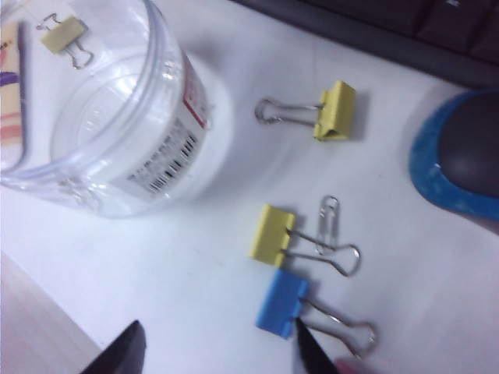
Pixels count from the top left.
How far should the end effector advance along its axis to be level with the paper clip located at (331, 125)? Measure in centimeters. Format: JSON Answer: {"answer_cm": 9.2}
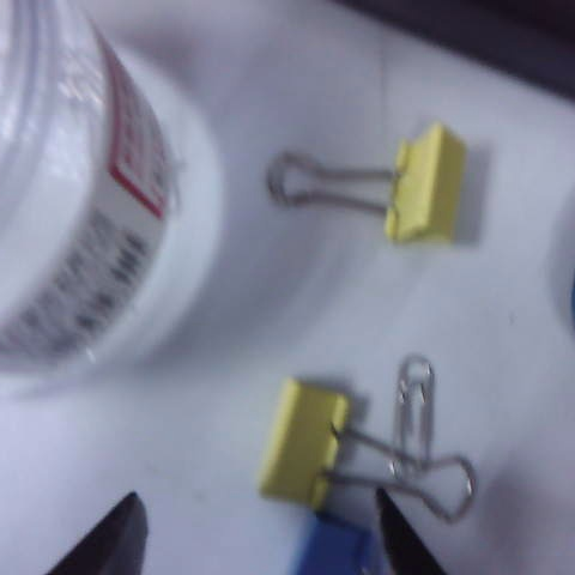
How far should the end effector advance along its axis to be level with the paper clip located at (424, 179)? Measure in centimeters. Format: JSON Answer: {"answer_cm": 6.0}
